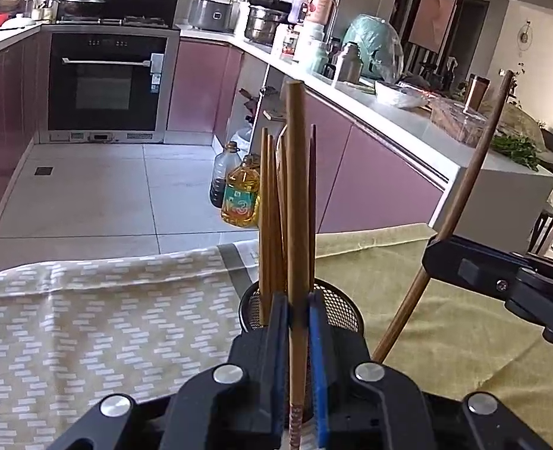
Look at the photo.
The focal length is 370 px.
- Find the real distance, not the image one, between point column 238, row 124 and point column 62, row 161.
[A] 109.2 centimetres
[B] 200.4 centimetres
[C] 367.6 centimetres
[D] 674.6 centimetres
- [A]
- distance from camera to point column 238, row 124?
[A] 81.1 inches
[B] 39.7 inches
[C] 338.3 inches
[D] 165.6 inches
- [A]
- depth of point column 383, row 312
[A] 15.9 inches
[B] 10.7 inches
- [A]
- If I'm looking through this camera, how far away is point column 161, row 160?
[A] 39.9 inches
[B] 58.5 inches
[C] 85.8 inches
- [C]
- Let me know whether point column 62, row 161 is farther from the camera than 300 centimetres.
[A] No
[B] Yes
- [A]
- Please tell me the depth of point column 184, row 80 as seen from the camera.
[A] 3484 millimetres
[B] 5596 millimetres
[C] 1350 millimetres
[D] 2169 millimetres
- [D]
